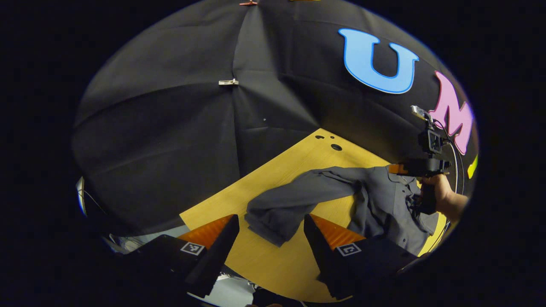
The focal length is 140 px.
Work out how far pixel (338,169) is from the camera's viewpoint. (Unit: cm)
That's 40.8 centimeters.
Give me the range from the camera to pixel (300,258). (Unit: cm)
Roughly 19.1 centimeters.
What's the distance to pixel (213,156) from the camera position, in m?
0.673 meters or so.
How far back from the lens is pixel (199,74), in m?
I'd say 0.427 meters.
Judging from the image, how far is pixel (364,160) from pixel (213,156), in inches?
I get 29.0 inches.
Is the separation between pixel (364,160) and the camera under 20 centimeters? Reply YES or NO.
NO
